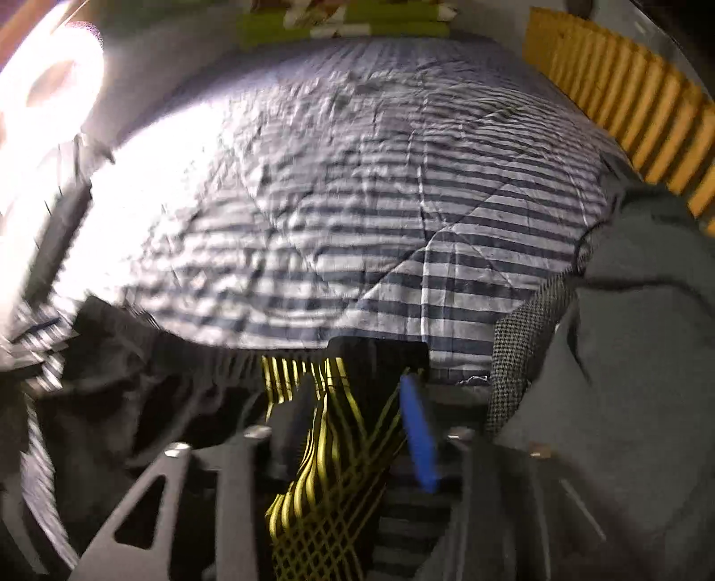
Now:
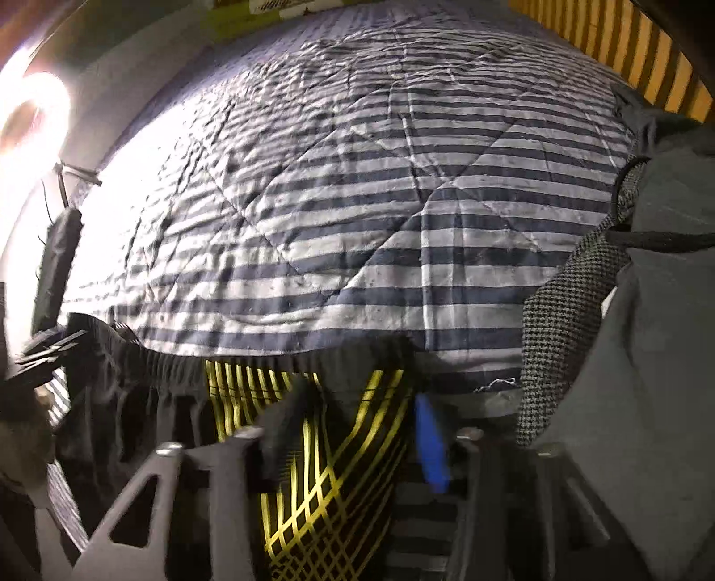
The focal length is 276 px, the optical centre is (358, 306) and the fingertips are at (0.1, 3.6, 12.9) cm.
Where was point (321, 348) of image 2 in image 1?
[339, 343]
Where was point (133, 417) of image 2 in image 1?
[150, 401]
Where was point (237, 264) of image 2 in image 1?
[268, 267]
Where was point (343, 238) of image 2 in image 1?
[364, 259]
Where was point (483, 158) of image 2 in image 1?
[477, 210]
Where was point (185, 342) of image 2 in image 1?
[209, 327]
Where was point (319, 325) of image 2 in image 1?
[339, 324]
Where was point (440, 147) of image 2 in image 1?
[445, 197]
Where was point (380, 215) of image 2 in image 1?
[394, 246]
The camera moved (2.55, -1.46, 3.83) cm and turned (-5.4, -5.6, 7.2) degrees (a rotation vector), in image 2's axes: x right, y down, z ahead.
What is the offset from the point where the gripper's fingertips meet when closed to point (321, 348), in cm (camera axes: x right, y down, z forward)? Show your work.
In image 1: (339, 343)
Lens distortion: small
Without the rotation = (339, 343) rotated by (5.4, 5.6, -7.2) degrees = (369, 317)
Shift in x = 369 - 321 = 48 px
Pixels from centre = 369 - 358 = 11 px
Depth = (focal length · move right - pixels from centre · move ahead) / shift = (276 · 2.55 - 11 · 3.83) / 48 = (703.8 - 42.13) / 48 = 661.67 / 48 = 13.8 cm
Right of the camera = (x - centre x) · depth / focal length = (321 - 358) · 13.8 / 276 = -1.9 cm
Down from the camera = (y - centre y) · depth / focal length = (348 - 306) · 13.8 / 276 = 2.1 cm
Offset = (right, down, depth) - fingertips = (-1.9, 2.1, 13.8) - (0.1, 3.6, 12.9) = (-2.0, -1.5, 0.9) cm
Between the fingers? maybe
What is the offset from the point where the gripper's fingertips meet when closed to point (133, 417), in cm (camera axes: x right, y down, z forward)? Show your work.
In image 1: (150, 401)
Lens distortion: too large to triangulate
Estimated depth ≈ 13.8 cm
Right of the camera ≈ -16.4 cm
Down from the camera ≈ 8.1 cm
Offset = (right, down, depth) - fingertips = (-16.4, 8.1, 13.8) - (0.1, 3.6, 12.9) = (-16.5, 4.5, 0.9) cm
Between the fingers? no
